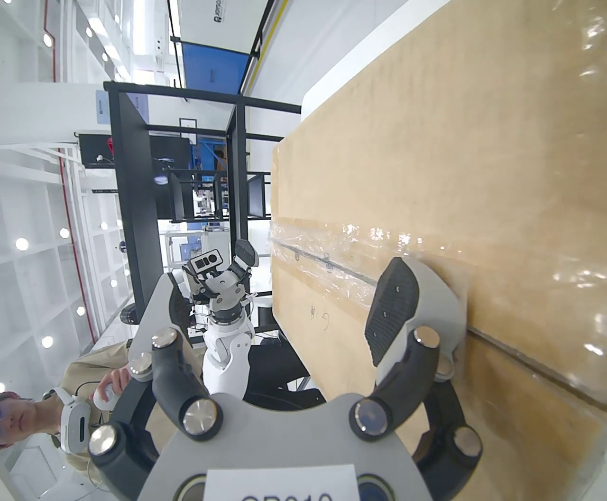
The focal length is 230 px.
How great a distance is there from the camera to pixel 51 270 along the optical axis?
141.36 inches

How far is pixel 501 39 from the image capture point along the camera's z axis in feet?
0.230

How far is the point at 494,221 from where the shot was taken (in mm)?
79

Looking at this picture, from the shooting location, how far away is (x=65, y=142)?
2936 millimetres

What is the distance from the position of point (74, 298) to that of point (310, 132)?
5.774 metres

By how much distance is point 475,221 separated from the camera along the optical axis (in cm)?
7.6

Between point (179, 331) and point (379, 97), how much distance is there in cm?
13.9

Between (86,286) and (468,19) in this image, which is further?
(86,286)

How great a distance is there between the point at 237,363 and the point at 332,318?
0.400m

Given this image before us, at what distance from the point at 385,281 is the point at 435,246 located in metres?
0.024

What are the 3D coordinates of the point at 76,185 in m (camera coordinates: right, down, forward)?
(-4.030, -1.106, 3.811)

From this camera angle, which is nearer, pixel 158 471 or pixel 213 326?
pixel 158 471

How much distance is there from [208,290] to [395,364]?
0.368 meters

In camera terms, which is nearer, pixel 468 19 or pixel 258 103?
pixel 468 19

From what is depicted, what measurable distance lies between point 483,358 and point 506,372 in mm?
12

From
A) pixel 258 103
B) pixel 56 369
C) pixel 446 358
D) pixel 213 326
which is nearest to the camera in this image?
pixel 446 358

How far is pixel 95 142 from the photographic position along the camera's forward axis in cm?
302.0

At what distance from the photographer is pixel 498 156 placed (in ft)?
0.252

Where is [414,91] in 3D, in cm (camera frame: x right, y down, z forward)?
(4.9, -6.7, 9.5)

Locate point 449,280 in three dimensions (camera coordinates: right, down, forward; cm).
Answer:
(5.7, 1.3, 8.7)

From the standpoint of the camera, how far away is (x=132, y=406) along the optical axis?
6.3cm

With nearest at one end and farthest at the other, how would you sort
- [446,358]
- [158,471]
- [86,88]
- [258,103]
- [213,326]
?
[158,471] → [446,358] → [213,326] → [258,103] → [86,88]

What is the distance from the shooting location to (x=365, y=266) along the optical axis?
137 millimetres
